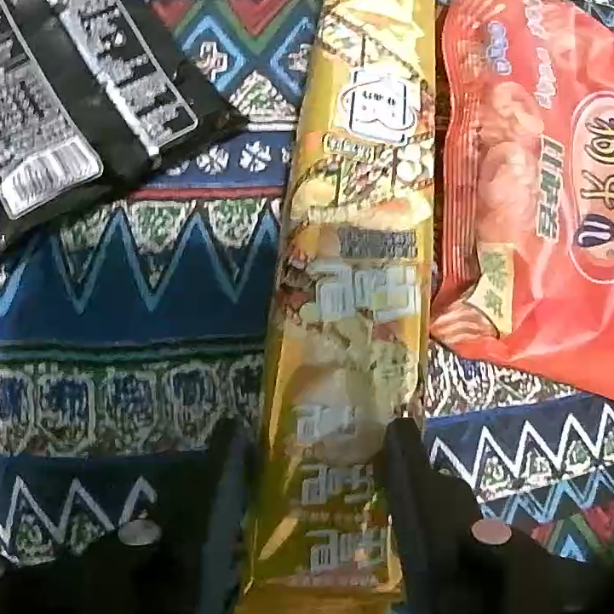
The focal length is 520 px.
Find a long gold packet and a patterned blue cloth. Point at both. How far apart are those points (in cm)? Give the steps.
Long gold packet: pixel (351, 295), depth ≈ 12.9 cm
Patterned blue cloth: pixel (15, 407), depth ≈ 12.7 cm
Offset in the image plane ≈ 9.8 cm
Depth offset = 12.9 - 12.7 = 0.2 cm
Distance = √(offset in the image plane² + depth offset²) = √(9.8² + 0.2²) = 9.8 cm
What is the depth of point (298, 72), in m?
0.182
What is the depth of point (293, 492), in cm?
11.5
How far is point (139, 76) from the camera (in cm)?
14.6
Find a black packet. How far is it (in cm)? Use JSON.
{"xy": [71, 95], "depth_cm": 13.6}
